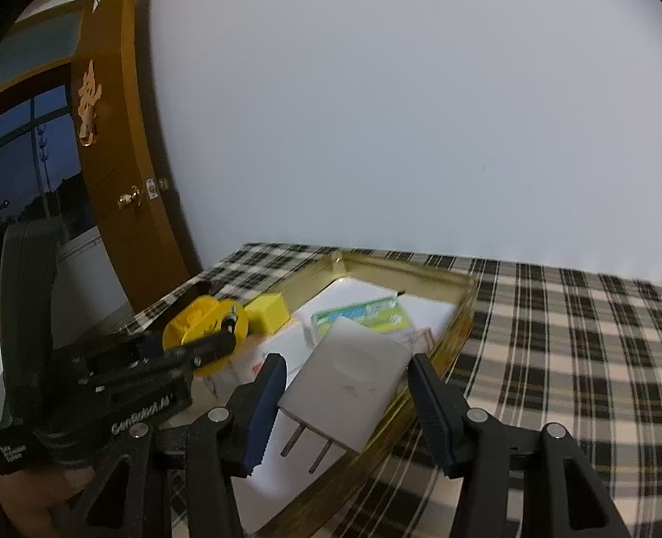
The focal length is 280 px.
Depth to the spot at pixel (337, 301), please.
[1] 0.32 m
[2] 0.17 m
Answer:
1
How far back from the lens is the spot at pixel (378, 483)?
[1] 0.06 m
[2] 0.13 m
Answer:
2
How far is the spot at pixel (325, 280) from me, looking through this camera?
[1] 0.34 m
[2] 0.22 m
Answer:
1
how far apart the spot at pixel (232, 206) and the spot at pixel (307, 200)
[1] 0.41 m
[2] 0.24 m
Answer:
2
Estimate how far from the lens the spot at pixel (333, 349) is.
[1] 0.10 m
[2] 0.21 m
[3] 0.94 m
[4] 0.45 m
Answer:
1
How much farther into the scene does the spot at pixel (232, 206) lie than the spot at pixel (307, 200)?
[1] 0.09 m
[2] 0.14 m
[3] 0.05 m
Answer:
2
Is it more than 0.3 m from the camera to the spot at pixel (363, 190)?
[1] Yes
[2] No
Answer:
1
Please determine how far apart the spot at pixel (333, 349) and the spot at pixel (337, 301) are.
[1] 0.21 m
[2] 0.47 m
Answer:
1
